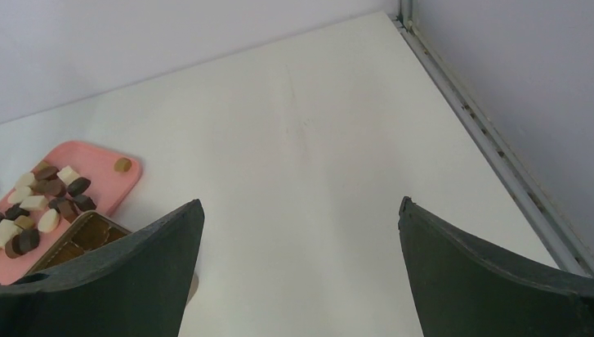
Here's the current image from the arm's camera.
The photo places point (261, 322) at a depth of 39.1 centimetres.
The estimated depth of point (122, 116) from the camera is 67.9 centimetres.
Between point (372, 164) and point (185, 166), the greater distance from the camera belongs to point (185, 166).
